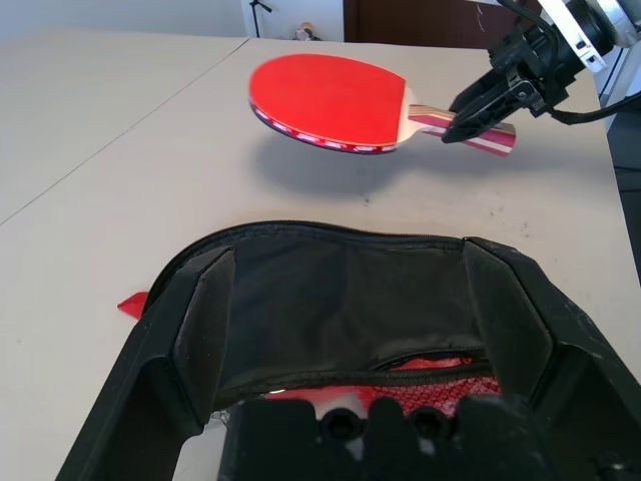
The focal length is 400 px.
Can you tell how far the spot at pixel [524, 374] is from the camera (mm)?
83 millimetres.
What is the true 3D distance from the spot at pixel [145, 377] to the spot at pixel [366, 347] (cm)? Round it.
21 centimetres.
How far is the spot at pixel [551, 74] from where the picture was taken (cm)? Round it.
33 centimetres.
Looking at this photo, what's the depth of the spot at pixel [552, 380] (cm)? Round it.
8 centimetres.
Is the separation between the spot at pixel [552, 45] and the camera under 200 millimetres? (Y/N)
N.
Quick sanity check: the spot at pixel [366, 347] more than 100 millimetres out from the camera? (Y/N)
Y.
